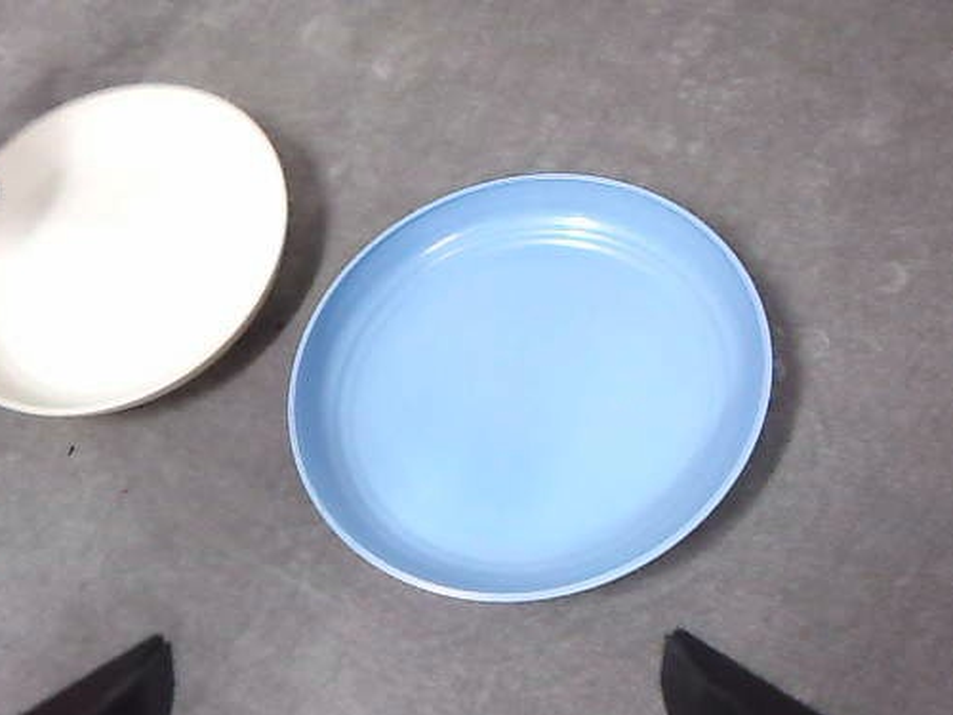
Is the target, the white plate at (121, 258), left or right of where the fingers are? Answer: left
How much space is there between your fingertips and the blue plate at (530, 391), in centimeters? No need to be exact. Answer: 26 centimeters
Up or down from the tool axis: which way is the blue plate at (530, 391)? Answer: down
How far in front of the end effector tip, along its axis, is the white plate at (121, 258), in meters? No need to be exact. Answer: 0.38 meters
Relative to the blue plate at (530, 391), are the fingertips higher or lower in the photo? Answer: lower
